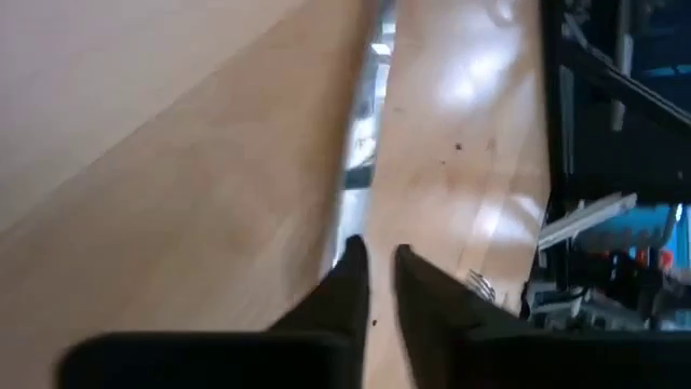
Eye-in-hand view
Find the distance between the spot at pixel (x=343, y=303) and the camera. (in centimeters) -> 6.7 cm or so.
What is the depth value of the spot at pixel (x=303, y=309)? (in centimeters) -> Maybe 6.5 cm.
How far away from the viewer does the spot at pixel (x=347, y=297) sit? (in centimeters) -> Its depth is about 6.9 cm.
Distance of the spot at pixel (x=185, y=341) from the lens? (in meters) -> Around 0.034 m.
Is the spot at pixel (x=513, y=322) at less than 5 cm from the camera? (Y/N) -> N
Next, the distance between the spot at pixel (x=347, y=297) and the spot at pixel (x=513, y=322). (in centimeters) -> It's about 3.0 cm.
